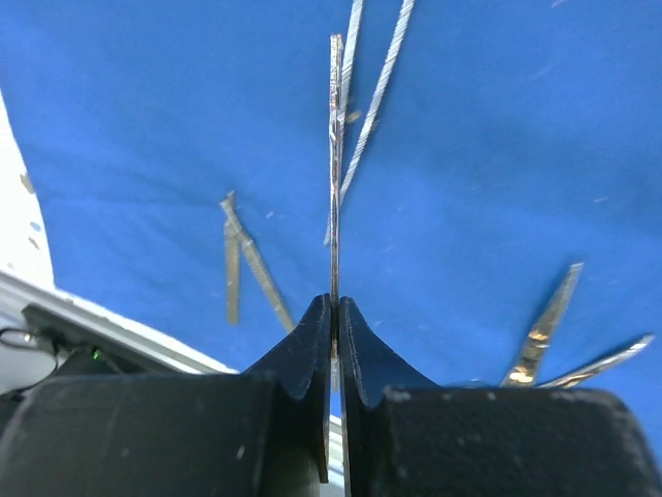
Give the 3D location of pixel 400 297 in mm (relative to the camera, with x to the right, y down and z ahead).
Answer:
(36, 25, 239)

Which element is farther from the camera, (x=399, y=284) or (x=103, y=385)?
(x=399, y=284)

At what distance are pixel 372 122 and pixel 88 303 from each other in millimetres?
345

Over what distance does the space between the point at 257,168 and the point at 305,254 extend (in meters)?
0.058

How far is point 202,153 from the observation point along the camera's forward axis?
0.228 metres

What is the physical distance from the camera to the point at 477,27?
151 mm

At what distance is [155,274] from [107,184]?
7.6 cm

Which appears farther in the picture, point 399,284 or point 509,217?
point 399,284

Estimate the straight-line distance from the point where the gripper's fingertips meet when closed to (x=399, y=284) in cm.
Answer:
9.2

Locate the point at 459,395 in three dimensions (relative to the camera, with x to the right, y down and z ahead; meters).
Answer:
(0.010, 0.011, 0.033)

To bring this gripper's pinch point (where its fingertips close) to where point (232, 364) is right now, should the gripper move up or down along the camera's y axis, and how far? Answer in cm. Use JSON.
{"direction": "down", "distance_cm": 7.7}

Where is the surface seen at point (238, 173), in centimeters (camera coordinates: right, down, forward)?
(-5.6, -4.5, 22.7)

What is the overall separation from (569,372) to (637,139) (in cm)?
13.5

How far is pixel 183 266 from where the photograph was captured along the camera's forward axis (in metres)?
0.294

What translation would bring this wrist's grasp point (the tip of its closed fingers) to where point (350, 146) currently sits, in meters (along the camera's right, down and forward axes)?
(0.007, -0.070, 0.046)

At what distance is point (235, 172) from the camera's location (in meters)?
0.227

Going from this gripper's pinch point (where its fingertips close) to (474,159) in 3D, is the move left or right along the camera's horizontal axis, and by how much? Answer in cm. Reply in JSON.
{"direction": "right", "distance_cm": 6.1}

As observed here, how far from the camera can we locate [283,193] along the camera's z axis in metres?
0.224

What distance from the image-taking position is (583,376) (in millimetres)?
225

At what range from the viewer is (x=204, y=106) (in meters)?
0.209

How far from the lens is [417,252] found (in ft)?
0.713

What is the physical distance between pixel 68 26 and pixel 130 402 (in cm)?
25.1

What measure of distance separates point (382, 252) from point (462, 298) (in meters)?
0.052

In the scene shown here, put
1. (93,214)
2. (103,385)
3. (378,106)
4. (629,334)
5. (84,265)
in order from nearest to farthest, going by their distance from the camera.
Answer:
(103,385), (378,106), (629,334), (93,214), (84,265)

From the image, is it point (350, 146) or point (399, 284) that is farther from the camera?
point (399, 284)

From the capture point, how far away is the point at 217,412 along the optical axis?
0.105 feet

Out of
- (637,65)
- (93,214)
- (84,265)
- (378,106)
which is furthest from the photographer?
(84,265)
